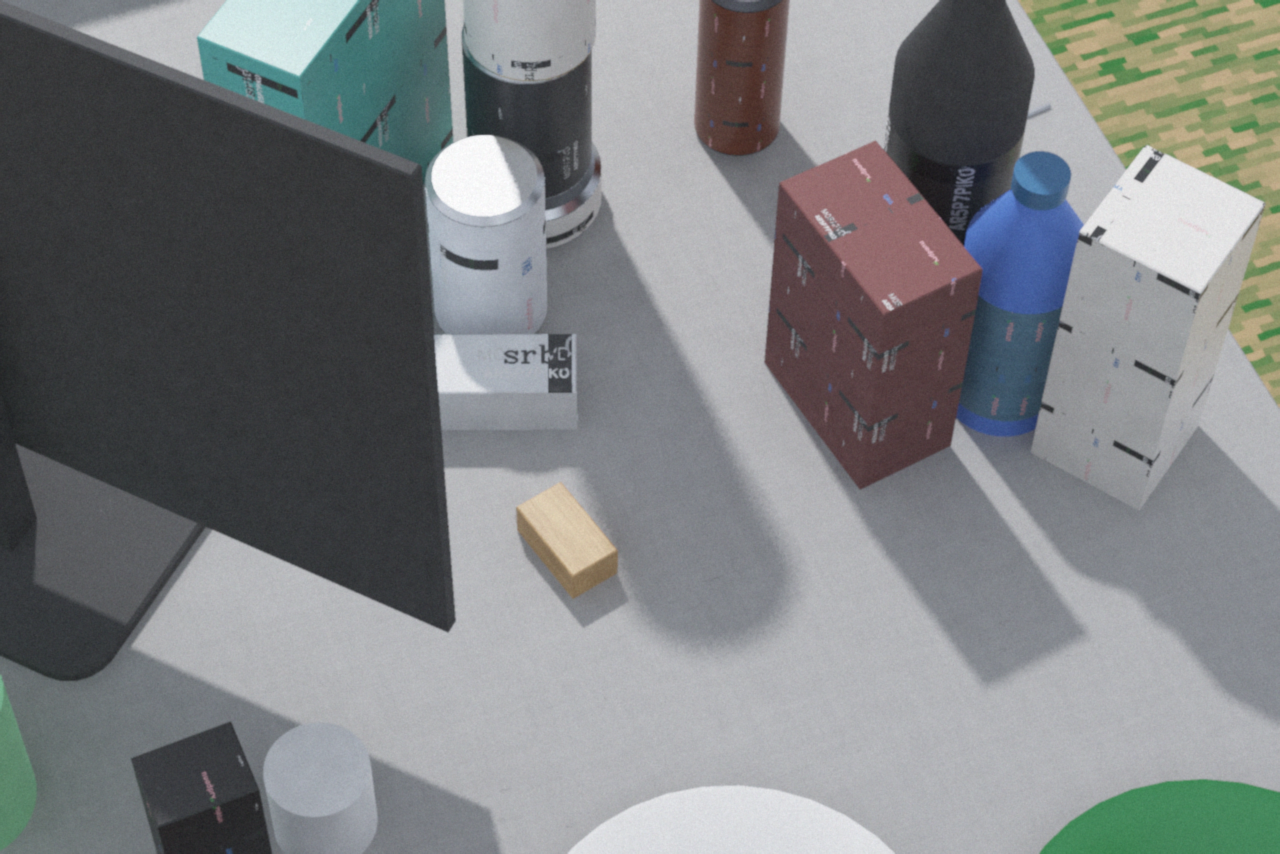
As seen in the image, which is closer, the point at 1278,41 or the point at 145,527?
the point at 145,527

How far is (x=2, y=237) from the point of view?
1.34 m

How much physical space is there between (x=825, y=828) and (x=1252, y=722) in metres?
0.24

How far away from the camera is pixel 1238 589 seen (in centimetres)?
155.0

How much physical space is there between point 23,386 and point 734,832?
0.43m

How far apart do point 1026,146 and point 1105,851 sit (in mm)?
489

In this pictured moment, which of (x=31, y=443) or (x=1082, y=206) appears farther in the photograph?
(x=1082, y=206)

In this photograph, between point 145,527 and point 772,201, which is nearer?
point 145,527

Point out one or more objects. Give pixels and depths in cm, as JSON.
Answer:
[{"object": "cylinder", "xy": [320, 791], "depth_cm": 140.6}, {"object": "block", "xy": [567, 540], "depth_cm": 153.4}]

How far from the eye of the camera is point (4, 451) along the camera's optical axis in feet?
4.88

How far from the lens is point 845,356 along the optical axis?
1.52 metres

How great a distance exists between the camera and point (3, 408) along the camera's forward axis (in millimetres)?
1468

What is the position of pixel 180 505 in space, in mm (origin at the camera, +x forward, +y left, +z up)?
(1465, 239, -41)

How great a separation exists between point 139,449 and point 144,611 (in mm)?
126

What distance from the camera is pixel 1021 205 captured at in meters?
1.48

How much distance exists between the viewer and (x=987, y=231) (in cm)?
150.2

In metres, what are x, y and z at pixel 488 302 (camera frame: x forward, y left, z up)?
(1.595, 0.086, 0.071)

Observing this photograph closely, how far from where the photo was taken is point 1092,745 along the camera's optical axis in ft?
4.89
